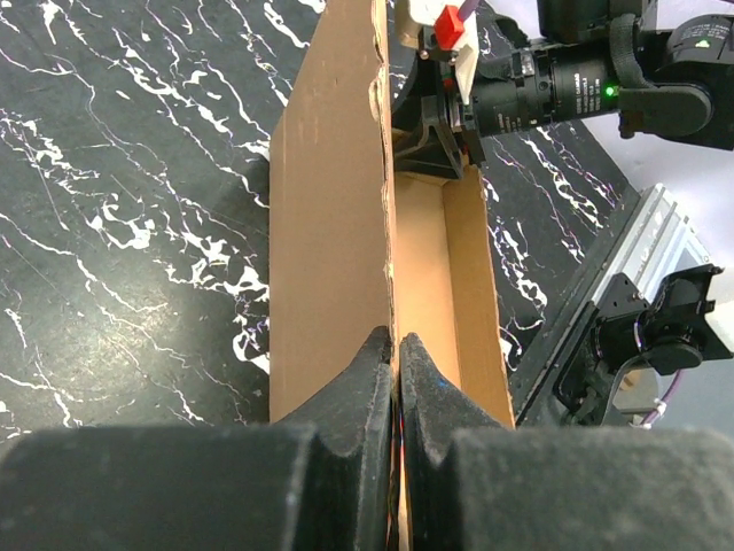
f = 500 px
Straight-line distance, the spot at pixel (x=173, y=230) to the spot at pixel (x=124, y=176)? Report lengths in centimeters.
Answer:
Straight line: 5.3 cm.
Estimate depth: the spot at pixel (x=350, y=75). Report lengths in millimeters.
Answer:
It's about 204 mm away.
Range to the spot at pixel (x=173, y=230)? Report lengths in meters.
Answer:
0.387 m from the camera.
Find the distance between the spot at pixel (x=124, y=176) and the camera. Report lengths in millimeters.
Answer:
It's 383 mm away.
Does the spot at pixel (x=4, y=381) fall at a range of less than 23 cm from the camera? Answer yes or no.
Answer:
No.
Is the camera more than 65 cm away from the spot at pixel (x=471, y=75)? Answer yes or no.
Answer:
No.
